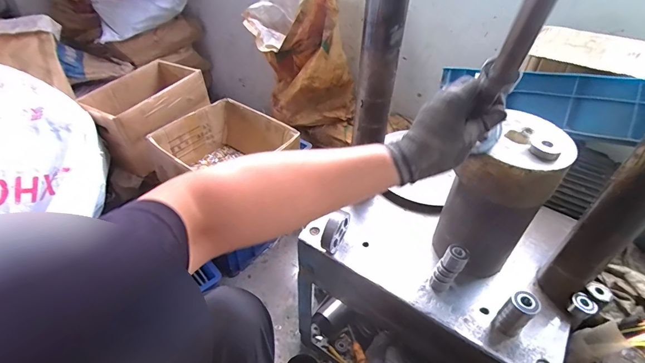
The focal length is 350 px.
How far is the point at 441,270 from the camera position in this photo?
592mm

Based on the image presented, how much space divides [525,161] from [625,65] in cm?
44.5

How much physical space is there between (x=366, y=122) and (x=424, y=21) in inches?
25.50

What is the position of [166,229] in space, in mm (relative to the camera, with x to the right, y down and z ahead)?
(-136, 42, 309)

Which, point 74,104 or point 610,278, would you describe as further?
point 74,104

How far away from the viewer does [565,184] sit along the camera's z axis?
0.862 meters

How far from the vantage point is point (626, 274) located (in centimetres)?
69.9

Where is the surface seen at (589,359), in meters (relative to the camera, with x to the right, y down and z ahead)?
(0.444, 0.296, 0.588)

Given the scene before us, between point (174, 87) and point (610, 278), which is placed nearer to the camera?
point (610, 278)

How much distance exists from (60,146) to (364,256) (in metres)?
0.801

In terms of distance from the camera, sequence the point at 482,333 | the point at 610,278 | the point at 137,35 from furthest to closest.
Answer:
the point at 137,35
the point at 610,278
the point at 482,333

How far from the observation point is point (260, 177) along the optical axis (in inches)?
14.14

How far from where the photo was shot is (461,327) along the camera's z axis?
0.563m

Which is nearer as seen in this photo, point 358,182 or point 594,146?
point 358,182

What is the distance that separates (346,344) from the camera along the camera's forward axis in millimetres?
964

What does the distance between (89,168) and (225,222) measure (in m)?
0.727

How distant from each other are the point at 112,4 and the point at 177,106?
76.9 centimetres

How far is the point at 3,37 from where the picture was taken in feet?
4.054

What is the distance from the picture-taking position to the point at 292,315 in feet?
3.427

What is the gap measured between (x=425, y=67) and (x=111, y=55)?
1.277m

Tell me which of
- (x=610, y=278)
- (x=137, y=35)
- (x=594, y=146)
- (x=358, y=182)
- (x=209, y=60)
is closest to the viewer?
(x=358, y=182)

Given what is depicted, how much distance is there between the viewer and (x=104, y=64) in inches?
57.98

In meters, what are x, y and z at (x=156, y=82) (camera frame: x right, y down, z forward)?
(-0.552, -0.331, 1.178)
